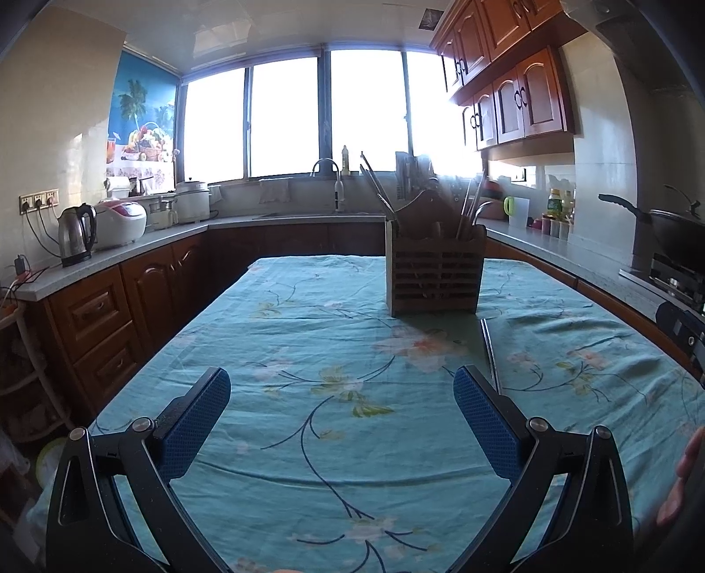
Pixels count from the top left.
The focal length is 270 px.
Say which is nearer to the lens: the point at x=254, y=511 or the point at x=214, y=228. point at x=254, y=511
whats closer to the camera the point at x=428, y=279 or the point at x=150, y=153 point at x=428, y=279
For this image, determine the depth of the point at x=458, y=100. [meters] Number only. 1.49
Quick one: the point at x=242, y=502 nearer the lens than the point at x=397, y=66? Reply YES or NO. YES
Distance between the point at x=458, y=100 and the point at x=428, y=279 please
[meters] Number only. 1.91
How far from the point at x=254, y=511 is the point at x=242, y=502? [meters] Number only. 0.01
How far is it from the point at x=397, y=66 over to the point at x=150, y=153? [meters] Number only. 2.09
